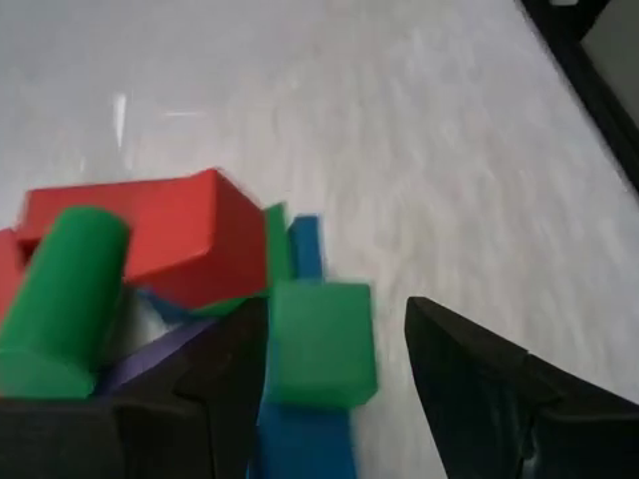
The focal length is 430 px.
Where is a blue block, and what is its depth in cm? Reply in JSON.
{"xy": [302, 232], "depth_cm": 14.9}
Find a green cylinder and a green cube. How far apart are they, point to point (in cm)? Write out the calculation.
Green cylinder: pixel (39, 361), depth ≈ 11.5 cm
Green cube: pixel (321, 312), depth ≈ 12.1 cm
Gap across the image ≈ 7.8 cm
Depth gap = 12.1 − 11.5 = 0.6 cm
Straight-line distance = √(gap across the image² + depth gap²) = √(7.8² + 0.6²) = 7.8 cm
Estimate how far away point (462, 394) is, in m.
0.07
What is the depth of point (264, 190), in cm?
19.7
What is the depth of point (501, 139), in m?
0.22
